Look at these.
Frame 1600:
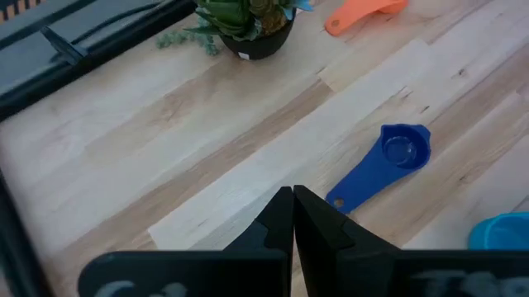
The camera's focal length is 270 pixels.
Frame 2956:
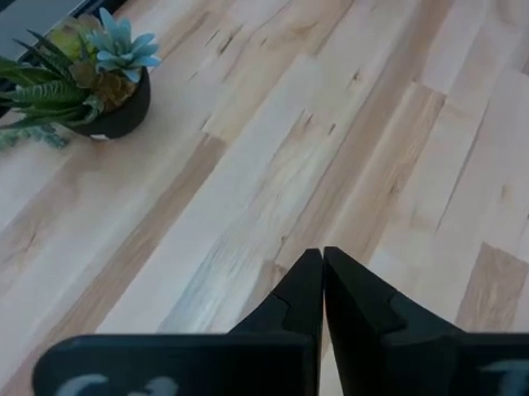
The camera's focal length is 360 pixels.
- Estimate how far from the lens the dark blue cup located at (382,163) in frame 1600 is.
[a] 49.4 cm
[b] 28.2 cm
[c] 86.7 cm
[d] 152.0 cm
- b
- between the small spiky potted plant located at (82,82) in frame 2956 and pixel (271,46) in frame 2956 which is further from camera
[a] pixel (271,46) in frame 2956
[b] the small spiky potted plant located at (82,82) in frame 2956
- a
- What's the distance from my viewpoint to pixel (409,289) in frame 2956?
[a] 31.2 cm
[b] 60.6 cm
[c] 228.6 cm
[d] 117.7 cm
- a
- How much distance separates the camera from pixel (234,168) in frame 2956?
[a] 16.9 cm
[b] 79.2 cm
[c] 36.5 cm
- c
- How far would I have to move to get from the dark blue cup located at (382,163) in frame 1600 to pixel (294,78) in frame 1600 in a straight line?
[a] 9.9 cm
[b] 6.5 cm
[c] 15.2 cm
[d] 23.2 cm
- c
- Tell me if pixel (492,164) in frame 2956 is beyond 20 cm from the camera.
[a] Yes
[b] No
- a
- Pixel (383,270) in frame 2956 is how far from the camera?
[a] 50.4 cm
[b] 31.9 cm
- b
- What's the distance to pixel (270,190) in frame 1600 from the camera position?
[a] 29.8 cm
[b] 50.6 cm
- a
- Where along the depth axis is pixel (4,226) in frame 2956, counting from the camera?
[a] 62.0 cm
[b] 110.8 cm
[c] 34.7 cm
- c
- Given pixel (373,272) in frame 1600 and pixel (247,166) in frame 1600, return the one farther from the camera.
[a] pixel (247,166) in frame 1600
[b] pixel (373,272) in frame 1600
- a
